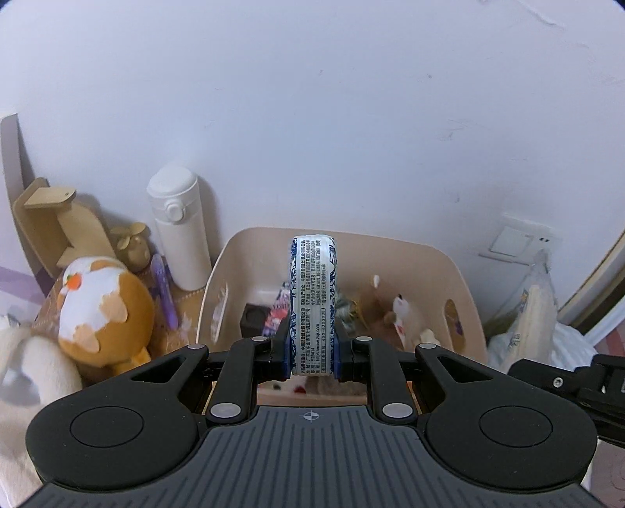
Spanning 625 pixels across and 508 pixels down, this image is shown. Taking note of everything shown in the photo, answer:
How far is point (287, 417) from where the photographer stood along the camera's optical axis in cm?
6.0

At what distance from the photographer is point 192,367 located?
0.079 m

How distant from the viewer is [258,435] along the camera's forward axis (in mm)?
53

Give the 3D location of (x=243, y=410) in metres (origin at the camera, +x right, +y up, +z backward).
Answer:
(-0.017, -0.036, -0.061)

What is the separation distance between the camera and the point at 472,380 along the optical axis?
0.076 meters

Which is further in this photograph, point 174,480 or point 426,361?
point 426,361

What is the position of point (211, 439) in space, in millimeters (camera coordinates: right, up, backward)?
(-22, -38, -50)

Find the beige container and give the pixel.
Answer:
(465,289)

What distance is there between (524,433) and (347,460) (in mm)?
41

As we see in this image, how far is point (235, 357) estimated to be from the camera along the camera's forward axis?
88 millimetres

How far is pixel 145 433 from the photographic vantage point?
0.155ft

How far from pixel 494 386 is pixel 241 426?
0.066 m

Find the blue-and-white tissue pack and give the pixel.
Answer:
(313, 305)

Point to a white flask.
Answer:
(180,231)

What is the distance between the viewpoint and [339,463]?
4.6cm

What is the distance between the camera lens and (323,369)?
11.9cm

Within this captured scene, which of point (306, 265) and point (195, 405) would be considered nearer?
point (195, 405)

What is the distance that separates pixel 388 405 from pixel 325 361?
5.9 cm

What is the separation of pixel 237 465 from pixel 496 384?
0.069 meters

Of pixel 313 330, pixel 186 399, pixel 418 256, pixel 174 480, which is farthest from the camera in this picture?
pixel 418 256
